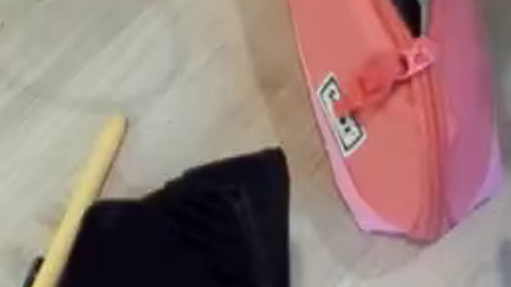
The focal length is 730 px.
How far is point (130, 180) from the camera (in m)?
0.38
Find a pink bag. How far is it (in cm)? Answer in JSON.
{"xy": [400, 80], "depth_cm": 29.2}
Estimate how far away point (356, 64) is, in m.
0.31
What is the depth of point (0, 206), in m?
0.37
